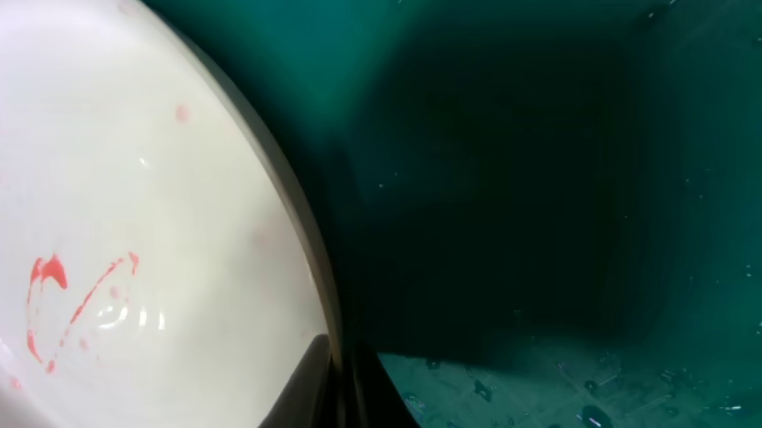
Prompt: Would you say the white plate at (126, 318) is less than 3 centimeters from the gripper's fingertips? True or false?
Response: False

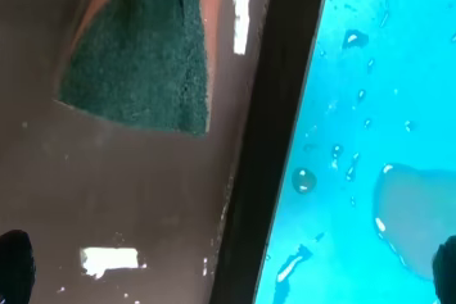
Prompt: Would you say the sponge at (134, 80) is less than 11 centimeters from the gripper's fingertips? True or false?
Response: True

